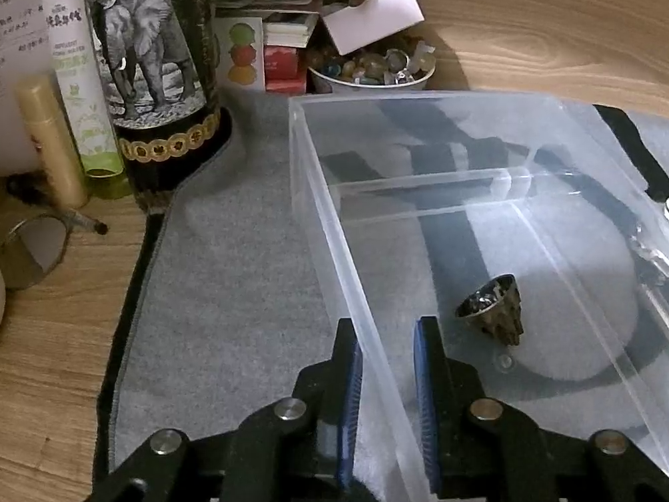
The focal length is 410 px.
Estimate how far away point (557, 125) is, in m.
0.243
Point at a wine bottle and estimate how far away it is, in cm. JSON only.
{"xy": [150, 17], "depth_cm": 15.1}
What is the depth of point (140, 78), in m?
0.169
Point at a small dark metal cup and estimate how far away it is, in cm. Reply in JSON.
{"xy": [494, 309], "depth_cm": 18.4}
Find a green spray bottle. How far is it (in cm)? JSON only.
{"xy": [74, 51], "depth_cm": 17.4}
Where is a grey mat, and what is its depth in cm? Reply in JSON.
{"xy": [230, 304], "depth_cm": 19.6}
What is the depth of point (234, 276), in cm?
20.7
